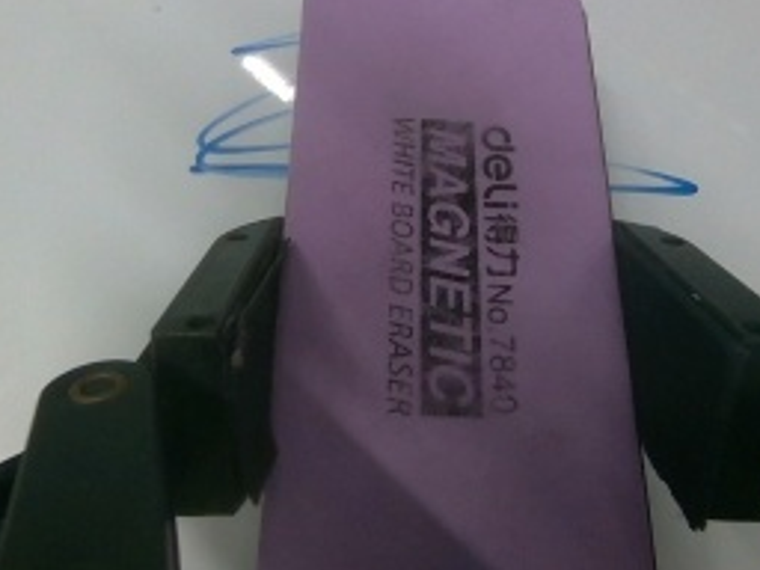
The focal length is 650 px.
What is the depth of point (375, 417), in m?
0.078
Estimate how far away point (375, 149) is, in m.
0.088
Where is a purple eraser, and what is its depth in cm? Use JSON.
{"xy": [455, 485], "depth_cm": 7.6}
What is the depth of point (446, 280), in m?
0.082
